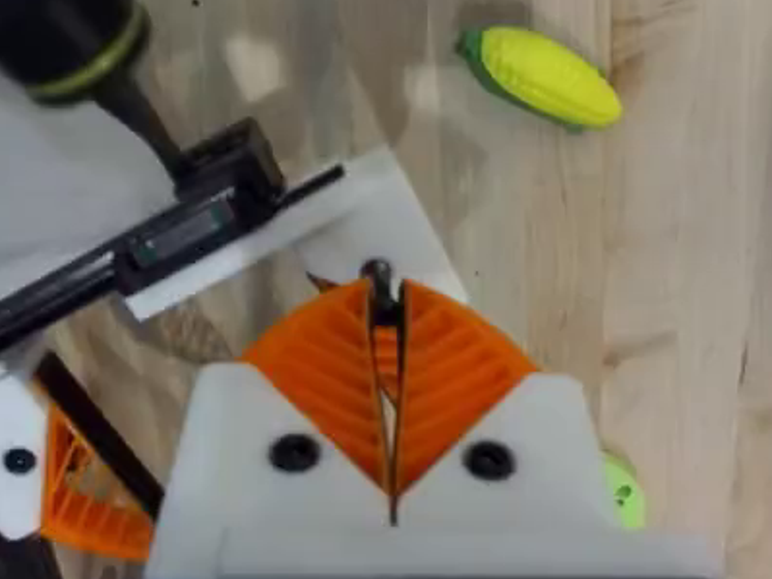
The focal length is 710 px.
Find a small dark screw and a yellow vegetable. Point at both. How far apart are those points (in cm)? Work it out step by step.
Small dark screw: pixel (295, 450), depth ≈ 12.5 cm
Yellow vegetable: pixel (523, 64), depth ≈ 34.0 cm
Gap in the image plane ≈ 15.8 cm
Depth gap = 34.0 - 12.5 = 21.5 cm
Distance = √(gap in the image plane² + depth gap²) = √(15.8² + 21.5²) = 26.7 cm
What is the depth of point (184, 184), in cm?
19.0
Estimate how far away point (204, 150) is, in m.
0.227
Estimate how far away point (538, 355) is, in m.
0.430
